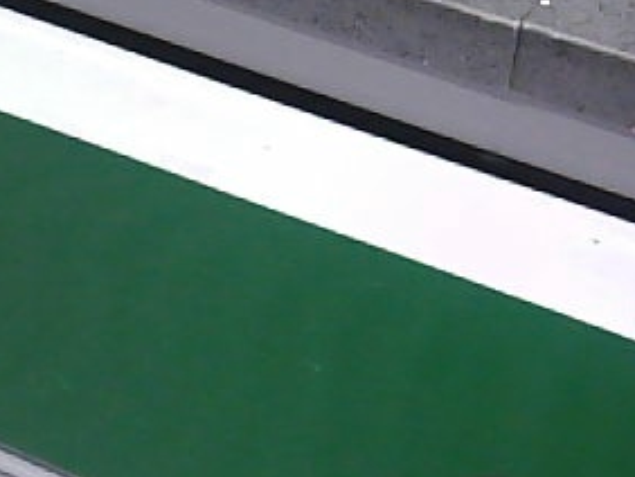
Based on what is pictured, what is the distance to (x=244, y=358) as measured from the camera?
1.284ft

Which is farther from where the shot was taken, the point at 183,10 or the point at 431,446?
the point at 183,10

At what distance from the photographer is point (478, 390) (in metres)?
0.383

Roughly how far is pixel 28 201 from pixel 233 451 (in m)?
0.151

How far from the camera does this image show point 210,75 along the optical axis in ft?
2.188

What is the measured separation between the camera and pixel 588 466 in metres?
0.358

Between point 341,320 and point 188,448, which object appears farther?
point 341,320

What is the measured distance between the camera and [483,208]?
0.577 metres

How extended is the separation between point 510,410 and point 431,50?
0.247 m

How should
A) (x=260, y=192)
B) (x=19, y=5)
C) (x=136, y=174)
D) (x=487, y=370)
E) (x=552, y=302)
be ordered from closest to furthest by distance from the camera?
(x=487, y=370) → (x=136, y=174) → (x=552, y=302) → (x=260, y=192) → (x=19, y=5)

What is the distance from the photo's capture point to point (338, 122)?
64.2 cm

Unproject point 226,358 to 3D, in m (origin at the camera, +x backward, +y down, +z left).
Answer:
(-0.391, 0.042, 0.031)

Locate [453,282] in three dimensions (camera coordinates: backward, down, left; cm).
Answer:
(-42.4, 1.7, -5.2)

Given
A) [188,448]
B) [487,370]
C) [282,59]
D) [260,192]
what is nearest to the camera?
[188,448]

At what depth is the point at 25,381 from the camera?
38.1 cm

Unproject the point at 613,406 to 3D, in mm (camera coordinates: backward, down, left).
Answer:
(-379, 59, -104)

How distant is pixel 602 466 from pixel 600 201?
254 millimetres

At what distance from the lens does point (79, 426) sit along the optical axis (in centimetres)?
36.6

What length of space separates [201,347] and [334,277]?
6.0 centimetres

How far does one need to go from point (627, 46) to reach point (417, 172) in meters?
0.133

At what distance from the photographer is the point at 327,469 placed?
356 mm

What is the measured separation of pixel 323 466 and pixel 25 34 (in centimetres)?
41.2

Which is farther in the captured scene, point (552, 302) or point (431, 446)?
point (552, 302)
